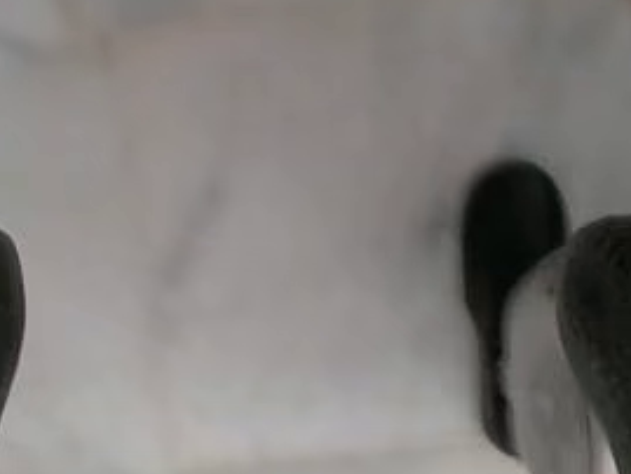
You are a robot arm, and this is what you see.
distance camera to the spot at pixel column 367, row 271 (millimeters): 675
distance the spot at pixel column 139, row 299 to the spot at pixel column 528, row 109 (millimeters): 303
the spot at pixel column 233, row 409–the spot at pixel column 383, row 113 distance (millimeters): 235
